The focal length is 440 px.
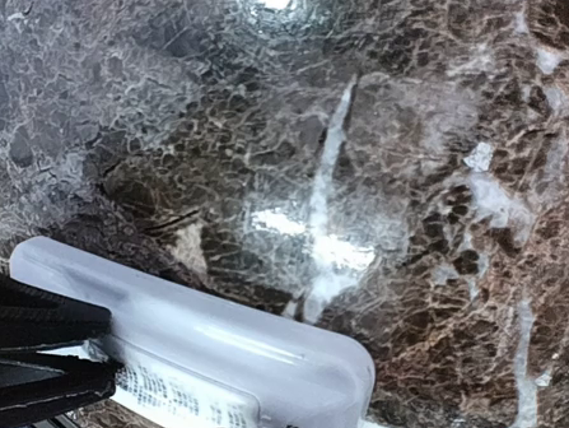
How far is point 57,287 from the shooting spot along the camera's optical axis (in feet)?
0.399

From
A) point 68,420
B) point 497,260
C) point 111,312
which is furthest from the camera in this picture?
point 68,420

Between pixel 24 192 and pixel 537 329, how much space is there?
6.85 inches

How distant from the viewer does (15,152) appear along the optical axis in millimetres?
146

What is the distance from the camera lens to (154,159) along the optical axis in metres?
0.117

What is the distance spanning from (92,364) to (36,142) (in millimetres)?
85

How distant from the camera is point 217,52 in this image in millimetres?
101

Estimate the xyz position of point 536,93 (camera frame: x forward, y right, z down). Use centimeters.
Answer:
(7.5, 5.0, -2.4)

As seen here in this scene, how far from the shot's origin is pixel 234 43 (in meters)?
0.099

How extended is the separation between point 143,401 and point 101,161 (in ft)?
0.241

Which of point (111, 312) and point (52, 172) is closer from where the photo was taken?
point (111, 312)

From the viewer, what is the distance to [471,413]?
0.096 meters

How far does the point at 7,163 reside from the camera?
15.0 cm

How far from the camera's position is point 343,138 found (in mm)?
94

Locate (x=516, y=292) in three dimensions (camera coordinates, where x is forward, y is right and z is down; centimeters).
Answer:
(8.6, 5.1, 1.7)

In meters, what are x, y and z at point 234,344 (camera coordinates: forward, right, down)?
(0.100, -0.012, 0.031)

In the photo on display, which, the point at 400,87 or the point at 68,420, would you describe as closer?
the point at 400,87

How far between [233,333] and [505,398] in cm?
6.9

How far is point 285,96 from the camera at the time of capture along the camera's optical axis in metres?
0.097

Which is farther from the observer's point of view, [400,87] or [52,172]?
[52,172]

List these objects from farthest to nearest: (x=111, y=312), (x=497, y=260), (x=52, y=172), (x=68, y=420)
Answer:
(x=68, y=420)
(x=52, y=172)
(x=111, y=312)
(x=497, y=260)

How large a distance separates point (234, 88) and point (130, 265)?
67 mm

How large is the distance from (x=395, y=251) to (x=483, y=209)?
22 millimetres
